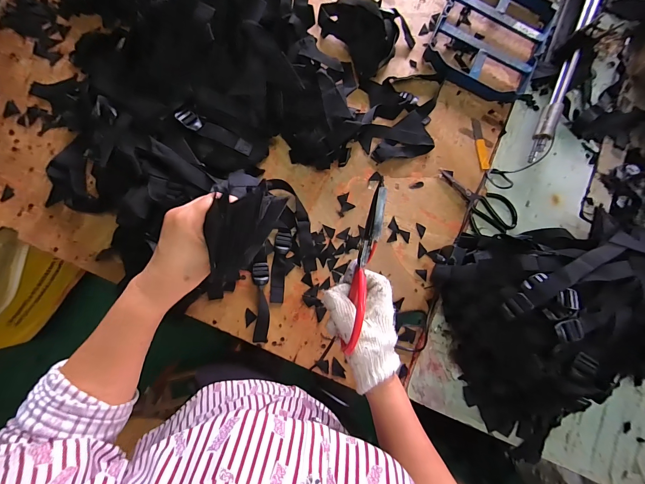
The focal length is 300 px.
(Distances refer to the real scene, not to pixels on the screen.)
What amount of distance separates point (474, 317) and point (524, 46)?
0.586 m

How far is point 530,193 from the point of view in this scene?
1.970 ft

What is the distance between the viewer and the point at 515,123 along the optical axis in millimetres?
614

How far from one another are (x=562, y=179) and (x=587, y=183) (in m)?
0.054

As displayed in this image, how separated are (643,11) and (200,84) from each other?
97.3 centimetres

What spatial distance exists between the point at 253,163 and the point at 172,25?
0.762 feet

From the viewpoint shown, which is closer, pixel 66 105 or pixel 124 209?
pixel 124 209

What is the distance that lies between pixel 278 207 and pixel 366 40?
46.2cm

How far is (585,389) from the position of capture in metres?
0.448

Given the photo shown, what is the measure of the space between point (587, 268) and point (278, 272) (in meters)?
0.483

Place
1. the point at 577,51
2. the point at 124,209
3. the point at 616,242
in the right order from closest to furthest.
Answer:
the point at 124,209, the point at 616,242, the point at 577,51

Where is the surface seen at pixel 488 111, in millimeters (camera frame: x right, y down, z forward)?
(345, -272, 616)

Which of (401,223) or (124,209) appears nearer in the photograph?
(124,209)

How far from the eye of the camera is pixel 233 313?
542 millimetres

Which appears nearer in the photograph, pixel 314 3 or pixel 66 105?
pixel 66 105

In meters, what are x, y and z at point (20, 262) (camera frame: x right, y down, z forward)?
(-0.813, 0.055, 0.794)

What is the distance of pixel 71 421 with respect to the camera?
26.9 centimetres

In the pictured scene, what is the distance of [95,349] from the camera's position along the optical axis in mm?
283

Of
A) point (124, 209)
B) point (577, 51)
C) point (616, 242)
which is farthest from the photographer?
point (577, 51)

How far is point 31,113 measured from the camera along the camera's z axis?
546 mm

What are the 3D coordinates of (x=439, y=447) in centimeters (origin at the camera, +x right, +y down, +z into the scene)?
(47.0, 83.0, 119.6)

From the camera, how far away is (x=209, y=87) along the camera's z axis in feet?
1.582

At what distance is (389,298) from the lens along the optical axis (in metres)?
0.363
